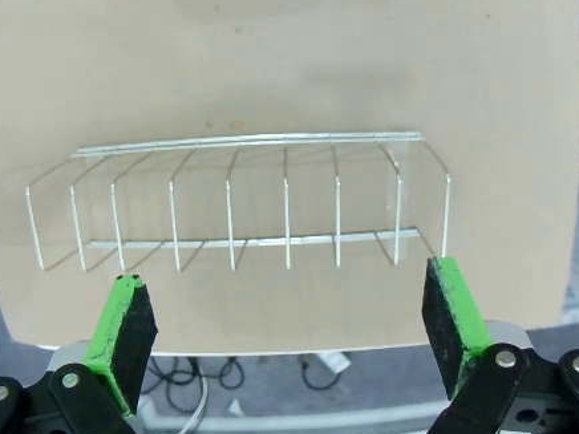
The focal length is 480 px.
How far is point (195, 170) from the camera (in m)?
0.41
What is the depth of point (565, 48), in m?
0.38
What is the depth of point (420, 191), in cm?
40.9
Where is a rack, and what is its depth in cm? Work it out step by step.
Location: (373, 202)
Edge pixels: (237, 137), (240, 262)
Size in the image = √((240 - 237)² + (262 - 137)²) = 125 px
Physical size ≈ 11.1 cm
Depth = focal length · physical size / size in the image = 480 · 11.1 / 125 = 42.6 cm
